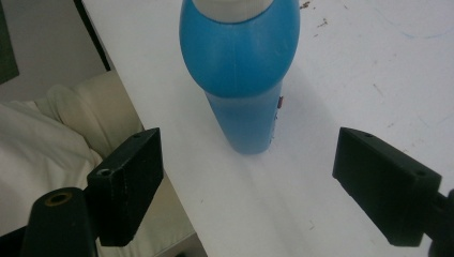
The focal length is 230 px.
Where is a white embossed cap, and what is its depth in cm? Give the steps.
Position in the image: (226, 11)
Edge pixels: (199, 11), (262, 11)
Span in the image = 262 - 199 = 63 px
Real span ~ 2.2 cm
Depth = focal length * real span / span in the image = 230 * 2.2 / 63 = 8.0 cm
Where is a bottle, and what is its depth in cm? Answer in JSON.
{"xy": [240, 33], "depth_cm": 8.3}
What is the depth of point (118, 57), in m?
0.296
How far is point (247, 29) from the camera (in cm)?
8.2
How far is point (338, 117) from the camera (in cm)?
24.0
